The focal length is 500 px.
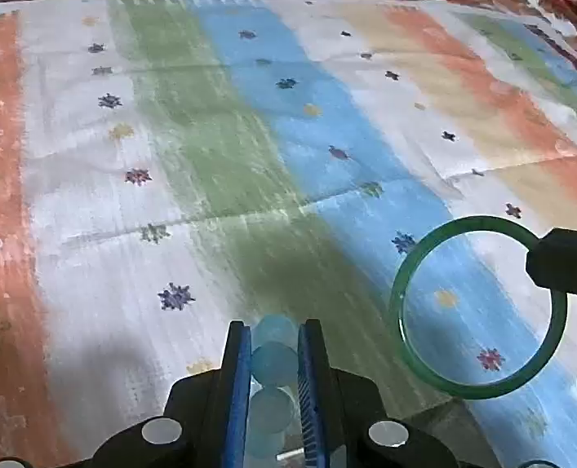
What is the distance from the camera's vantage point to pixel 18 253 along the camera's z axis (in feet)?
1.014

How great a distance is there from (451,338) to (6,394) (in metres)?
0.296

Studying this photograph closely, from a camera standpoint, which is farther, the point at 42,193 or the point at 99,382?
the point at 42,193

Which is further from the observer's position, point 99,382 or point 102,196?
point 102,196

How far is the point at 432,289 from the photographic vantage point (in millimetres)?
373

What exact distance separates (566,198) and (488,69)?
0.284m

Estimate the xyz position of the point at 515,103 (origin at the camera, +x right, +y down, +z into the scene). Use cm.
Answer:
(31.7, -17.9, 63.3)

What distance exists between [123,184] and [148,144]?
0.054 meters

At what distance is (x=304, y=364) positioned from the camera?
4.12 inches

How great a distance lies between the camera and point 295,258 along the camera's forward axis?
0.366 m

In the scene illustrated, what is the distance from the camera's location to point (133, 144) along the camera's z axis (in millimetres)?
409

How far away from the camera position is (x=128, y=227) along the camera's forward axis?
0.352m

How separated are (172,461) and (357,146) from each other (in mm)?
428

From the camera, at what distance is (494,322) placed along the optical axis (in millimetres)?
362

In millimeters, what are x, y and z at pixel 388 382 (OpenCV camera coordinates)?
(65, 97, 311)

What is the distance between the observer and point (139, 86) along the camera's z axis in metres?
0.470

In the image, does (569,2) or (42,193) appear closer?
(42,193)

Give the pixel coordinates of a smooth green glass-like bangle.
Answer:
(477,306)
